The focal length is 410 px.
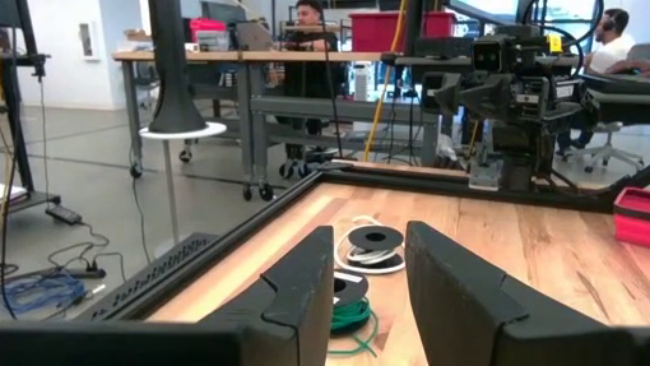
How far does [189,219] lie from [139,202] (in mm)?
502

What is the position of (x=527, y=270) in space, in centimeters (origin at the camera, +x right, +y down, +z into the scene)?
(24.3, 10.6, 49.2)

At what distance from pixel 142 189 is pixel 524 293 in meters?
3.28

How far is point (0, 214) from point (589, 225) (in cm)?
279.1

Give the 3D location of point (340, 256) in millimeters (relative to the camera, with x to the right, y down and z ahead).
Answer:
(20, 93, 523)

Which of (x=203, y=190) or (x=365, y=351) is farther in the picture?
(x=203, y=190)

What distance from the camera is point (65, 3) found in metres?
5.34

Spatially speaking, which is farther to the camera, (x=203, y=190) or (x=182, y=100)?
(x=203, y=190)

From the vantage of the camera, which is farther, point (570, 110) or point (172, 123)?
point (172, 123)

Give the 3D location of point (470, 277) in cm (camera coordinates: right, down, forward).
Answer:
(2.6, 1.7, 7.3)

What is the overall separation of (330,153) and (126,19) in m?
4.19

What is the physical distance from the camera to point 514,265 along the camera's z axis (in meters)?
0.50

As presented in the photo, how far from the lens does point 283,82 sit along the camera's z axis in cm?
302.3

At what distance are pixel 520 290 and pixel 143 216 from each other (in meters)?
2.77

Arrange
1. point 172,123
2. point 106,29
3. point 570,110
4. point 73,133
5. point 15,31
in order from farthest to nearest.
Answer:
1. point 106,29
2. point 73,133
3. point 15,31
4. point 172,123
5. point 570,110

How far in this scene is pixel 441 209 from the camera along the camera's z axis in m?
0.68

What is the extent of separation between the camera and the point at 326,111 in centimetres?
241.3

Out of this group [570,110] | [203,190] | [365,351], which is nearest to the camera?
[365,351]

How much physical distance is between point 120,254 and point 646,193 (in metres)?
2.16

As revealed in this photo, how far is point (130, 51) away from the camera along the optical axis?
284.9 centimetres

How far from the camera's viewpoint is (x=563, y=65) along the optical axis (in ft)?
2.07

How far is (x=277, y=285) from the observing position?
71 millimetres

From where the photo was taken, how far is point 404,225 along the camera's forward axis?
623 millimetres
